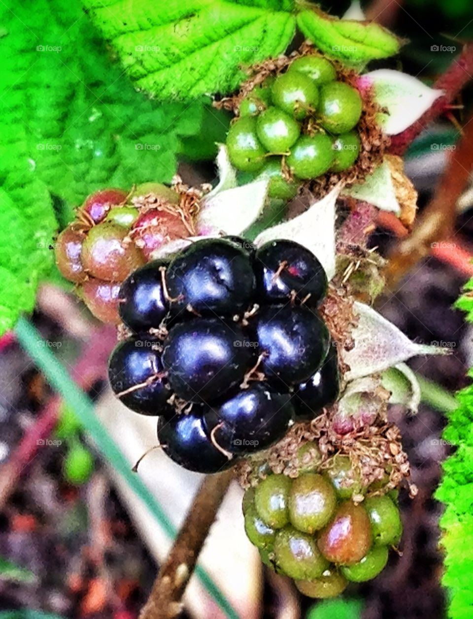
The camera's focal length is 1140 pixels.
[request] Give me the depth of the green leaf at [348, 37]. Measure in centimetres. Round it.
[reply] 10
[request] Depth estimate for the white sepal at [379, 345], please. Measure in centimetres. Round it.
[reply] 9
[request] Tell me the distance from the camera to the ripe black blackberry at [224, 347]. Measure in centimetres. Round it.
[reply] 8
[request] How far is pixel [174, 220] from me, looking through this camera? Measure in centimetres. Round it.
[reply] 9
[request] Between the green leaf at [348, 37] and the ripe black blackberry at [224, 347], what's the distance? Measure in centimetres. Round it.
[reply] 4
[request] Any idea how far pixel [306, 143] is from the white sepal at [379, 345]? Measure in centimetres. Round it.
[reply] 2
